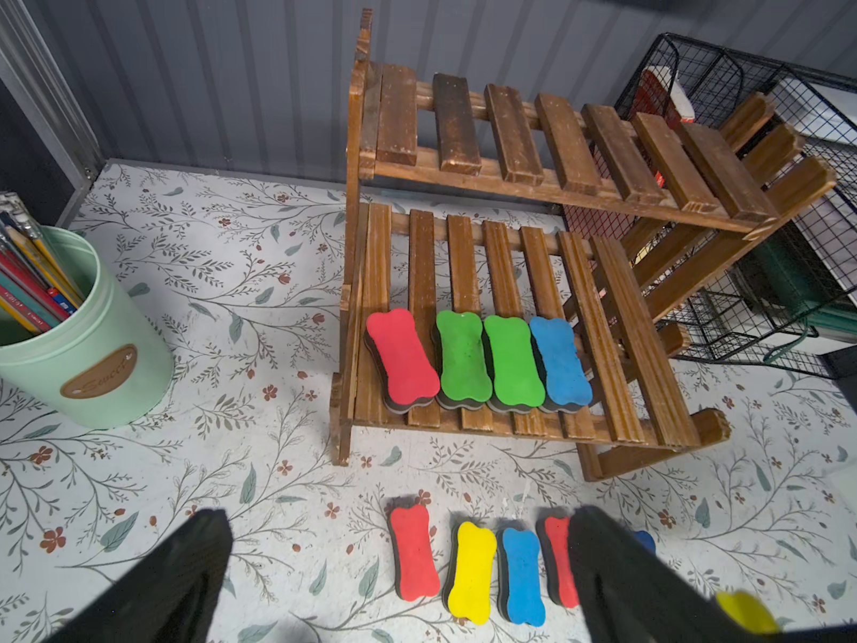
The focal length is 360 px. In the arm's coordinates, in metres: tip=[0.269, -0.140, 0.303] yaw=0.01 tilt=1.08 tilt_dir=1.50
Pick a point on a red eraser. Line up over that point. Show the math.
Red eraser: at (410, 521)
Spot straight below the gripper: (346, 567)
Gap right in the image ≈ 0.057 m
Gap up in the image ≈ 0.034 m
Image right, in the arm's axes = (cos(yaw), sin(yaw)) = (cos(0.01), sin(0.01)) = (1.000, 0.010)
Image up, in the arm's axes = (-sin(yaw), cos(yaw)) = (-0.010, 1.000)
Move = gap right × image right + gap up × image up = 0.057 × (1.000, 0.010) + 0.034 × (-0.010, 1.000) = (0.057, 0.035) m
Goal = tip + move = (0.269, -0.140) + (0.057, 0.035) = (0.326, -0.105) m
Distance to move = √(0.057² + 0.035²) = 0.067 m
Lined up to begin with (within 0.02 m)? 0.067 ≥ 0.02, so no
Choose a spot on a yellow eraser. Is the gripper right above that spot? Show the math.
Yellow eraser: at (477, 541)
Spot straight below the gripper: (346, 567)
Gap right in the image ≈ 0.122 m
Gap up in the image ≈ 0.019 m
Image right, in the arm's axes = (cos(yaw), sin(yaw)) = (cos(0.01), sin(0.01)) = (1.000, 0.010)
Image up, in the arm's axes = (-sin(yaw), cos(yaw)) = (-0.010, 1.000)
Move = gap right × image right + gap up × image up = 0.122 × (1.000, 0.010) + 0.019 × (-0.010, 1.000) = (0.122, 0.020) m
Goal = tip + move = (0.269, -0.140) + (0.122, 0.020) = (0.391, -0.120) m
Distance to move = √(0.122² + 0.020²) = 0.124 m
Lined up (within 0.02 m)? 0.124 ≥ 0.02, so no
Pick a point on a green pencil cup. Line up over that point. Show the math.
Green pencil cup: at (95, 367)
Spot straight below the gripper: (346, 567)
Gap right in the image ≈ -0.213 m
Gap up in the image ≈ 0.123 m
Image right, in the arm's axes = (cos(yaw), sin(yaw)) = (cos(0.01), sin(0.01)) = (1.000, 0.010)
Image up, in the arm's axes = (-sin(yaw), cos(yaw)) = (-0.010, 1.000)
Move = gap right × image right + gap up × image up = -0.213 × (1.000, 0.010) + 0.123 × (-0.010, 1.000) = (-0.214, 0.121) m
Goal = tip + move = (0.269, -0.140) + (-0.214, 0.121) = (0.055, -0.019) m
Distance to move = √((-0.214)² + 0.121²) = 0.246 m
Lined up to begin with (within 0.02 m)? 0.246 ≥ 0.02, so no
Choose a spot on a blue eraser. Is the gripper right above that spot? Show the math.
Blue eraser: at (570, 394)
Spot straight below the gripper: (346, 567)
Gap right in the image ≈ 0.151 m
Gap up in the image ≈ 0.095 m
Image right, in the arm's axes = (cos(yaw), sin(yaw)) = (cos(0.01), sin(0.01)) = (1.000, 0.010)
Image up, in the arm's axes = (-sin(yaw), cos(yaw)) = (-0.010, 1.000)
Move = gap right × image right + gap up × image up = 0.151 × (1.000, 0.010) + 0.095 × (-0.010, 1.000) = (0.150, 0.097) m
Goal = tip + move = (0.269, -0.140) + (0.150, 0.097) = (0.419, -0.043) m
Distance to move = √(0.150² + 0.097²) = 0.179 m
Lined up (within 0.02 m)? 0.179 ≥ 0.02, so no
